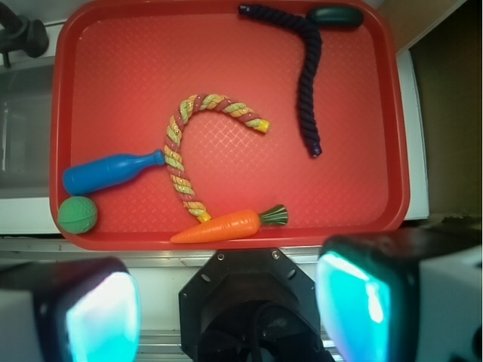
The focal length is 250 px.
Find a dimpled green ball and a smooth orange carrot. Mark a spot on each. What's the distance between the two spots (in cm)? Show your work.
Dimpled green ball: pixel (78, 215), depth: about 24.5 cm
Smooth orange carrot: pixel (219, 226), depth: about 25.7 cm
Difference in the image plane: about 14.3 cm
Depth difference = 25.7 - 24.5 = 1.2 cm
Straight-line distance = sqrt(difference in the image plane^2 + depth difference^2) = sqrt(14.3^2 + 1.2^2) = 14.4 cm
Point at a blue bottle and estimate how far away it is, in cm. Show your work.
Position in the image: (109, 172)
Edges: (63, 185), (164, 155)
Apparent span = sqrt((164 - 63)^2 + (185 - 155)^2) = 105 px
Real span: about 11.3 cm
Depth = focal length * real span / apparent span = 250 * 11.3 / 105 = 26.9 cm
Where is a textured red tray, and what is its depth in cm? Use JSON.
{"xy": [340, 188], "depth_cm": 29.0}
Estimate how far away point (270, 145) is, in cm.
29.1
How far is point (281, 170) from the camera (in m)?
0.29
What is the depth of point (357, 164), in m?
0.29
